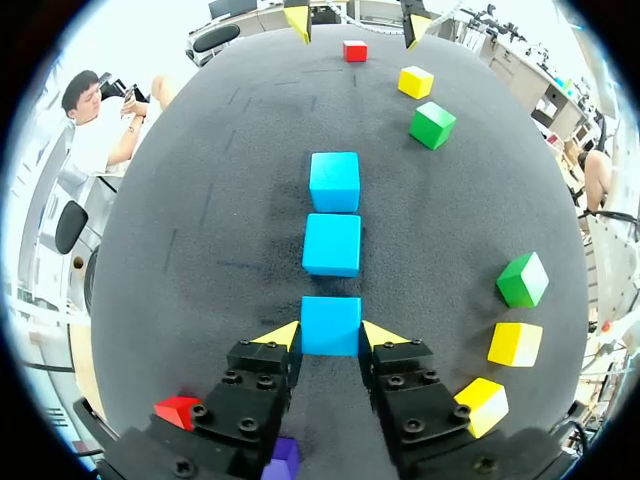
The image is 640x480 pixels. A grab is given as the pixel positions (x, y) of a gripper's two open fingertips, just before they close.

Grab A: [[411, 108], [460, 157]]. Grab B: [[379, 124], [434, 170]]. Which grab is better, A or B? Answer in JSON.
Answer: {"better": "A", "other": "misses"}

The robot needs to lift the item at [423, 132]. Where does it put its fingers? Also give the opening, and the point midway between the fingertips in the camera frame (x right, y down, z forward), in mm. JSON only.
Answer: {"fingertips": [[405, 112], [456, 153]], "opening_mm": 65, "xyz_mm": [95, -107, 162]}

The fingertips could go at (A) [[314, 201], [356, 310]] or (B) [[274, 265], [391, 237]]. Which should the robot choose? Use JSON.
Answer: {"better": "B", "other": "blocked"}

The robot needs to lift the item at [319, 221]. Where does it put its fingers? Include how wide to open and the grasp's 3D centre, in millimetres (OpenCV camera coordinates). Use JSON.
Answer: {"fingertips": [[293, 250], [375, 252]], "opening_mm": 52, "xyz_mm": [3, 4, 133]}

